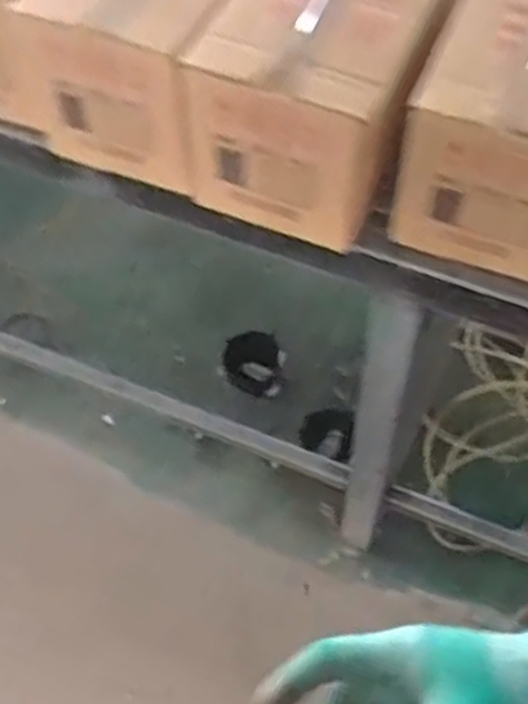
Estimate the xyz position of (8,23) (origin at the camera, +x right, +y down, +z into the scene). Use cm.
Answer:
(-24.1, -30.6, 83.2)

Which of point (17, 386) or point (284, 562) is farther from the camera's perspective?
point (17, 386)

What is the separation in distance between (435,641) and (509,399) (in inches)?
44.99

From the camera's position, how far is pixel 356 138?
2.489 ft

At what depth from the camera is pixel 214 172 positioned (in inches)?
33.49

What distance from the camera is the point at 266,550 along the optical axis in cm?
145.2

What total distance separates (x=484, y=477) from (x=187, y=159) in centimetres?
96.8

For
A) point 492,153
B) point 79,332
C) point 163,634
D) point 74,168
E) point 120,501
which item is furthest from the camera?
point 79,332

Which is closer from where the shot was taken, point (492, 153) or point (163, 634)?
point (492, 153)

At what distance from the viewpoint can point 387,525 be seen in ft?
5.030

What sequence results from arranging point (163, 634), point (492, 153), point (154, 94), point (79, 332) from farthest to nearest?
point (79, 332) → point (163, 634) → point (154, 94) → point (492, 153)

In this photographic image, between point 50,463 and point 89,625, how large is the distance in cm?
34.5

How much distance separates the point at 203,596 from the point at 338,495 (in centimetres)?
31.6

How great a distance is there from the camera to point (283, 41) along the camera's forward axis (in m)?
0.795

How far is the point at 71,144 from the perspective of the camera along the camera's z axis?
3.066 ft

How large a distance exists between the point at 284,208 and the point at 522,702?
22.40 inches

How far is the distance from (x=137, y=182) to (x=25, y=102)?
138mm

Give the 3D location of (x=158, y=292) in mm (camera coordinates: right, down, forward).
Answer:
(-240, -129, 1900)

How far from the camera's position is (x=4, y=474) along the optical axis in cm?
156.2

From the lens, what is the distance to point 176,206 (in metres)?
0.941

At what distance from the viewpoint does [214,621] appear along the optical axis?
4.524 ft

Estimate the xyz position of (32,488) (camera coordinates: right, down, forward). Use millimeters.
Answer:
(-440, 262, 1545)

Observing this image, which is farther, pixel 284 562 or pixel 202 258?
pixel 202 258
